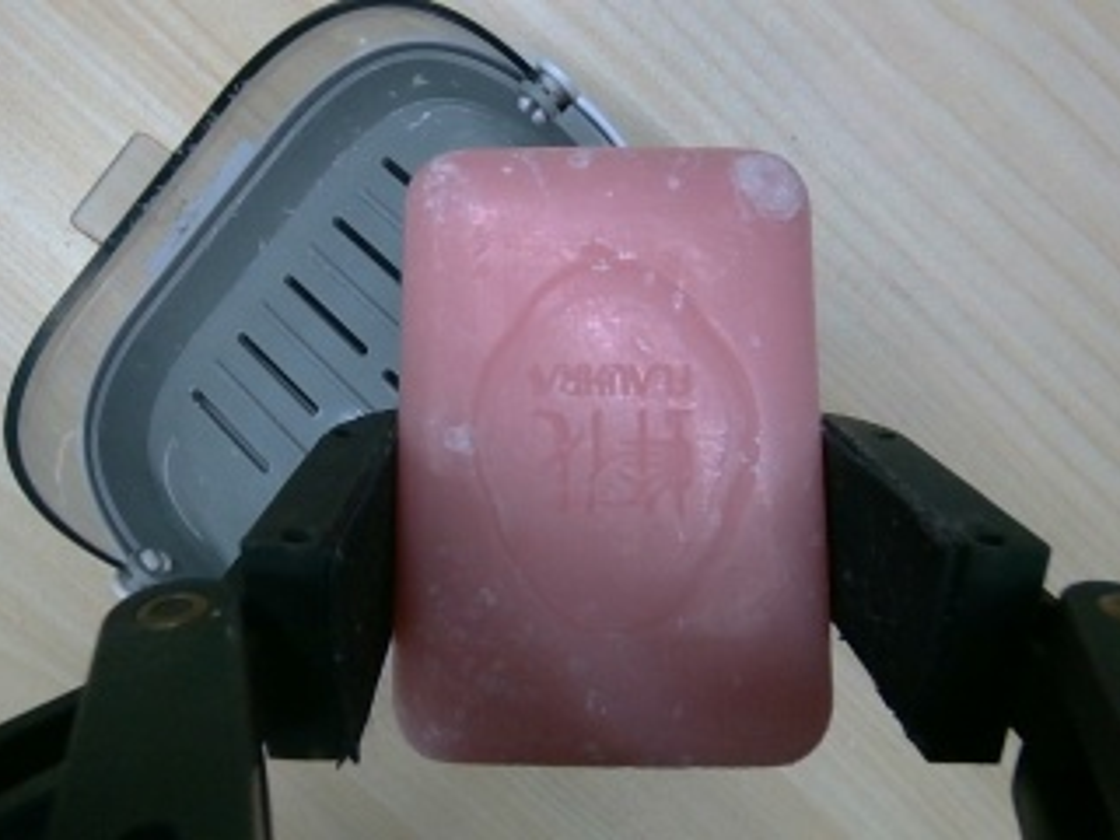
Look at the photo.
How far should the jaws open to grab the pink soap bar seen at x=617, y=638, in mm? Return JSON.
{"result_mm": 49}
How much does the pink soap bar seen at x=617, y=638 measure along its longest side, in mm? Return JSON.
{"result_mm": 71}
How far into the scene is the pink soap bar seen at x=617, y=638, counting from the camera, in mm? Return JSON.
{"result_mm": 87}
